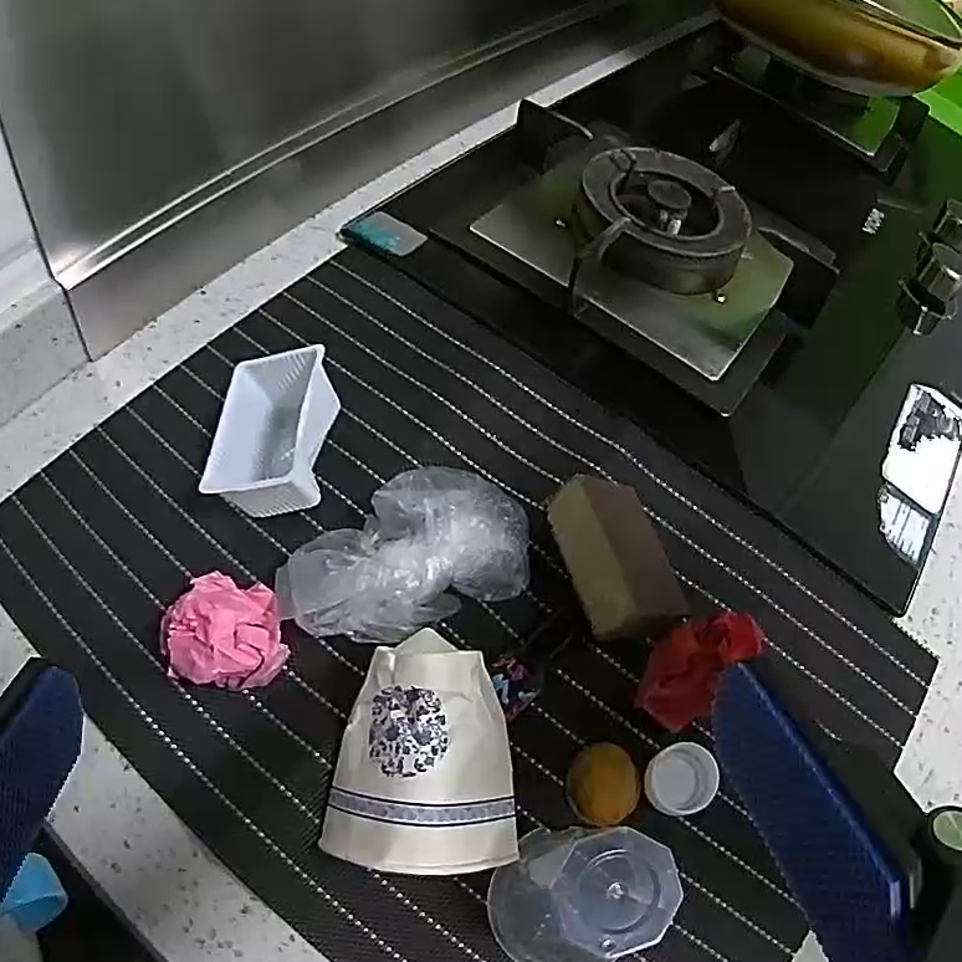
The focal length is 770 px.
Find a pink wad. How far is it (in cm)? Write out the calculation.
Location: (220, 633)
Edges: (162, 623), (280, 636)
Apparent size = √((280 - 162)² + (636 - 623)²) = 119 px
Real size ≈ 4.9 cm
Distance = focal length · real size / apparent size = 770 · 4.9 / 119 = 31.7 cm
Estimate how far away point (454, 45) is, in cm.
51.4
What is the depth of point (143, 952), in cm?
24.6
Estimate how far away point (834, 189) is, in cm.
56.1
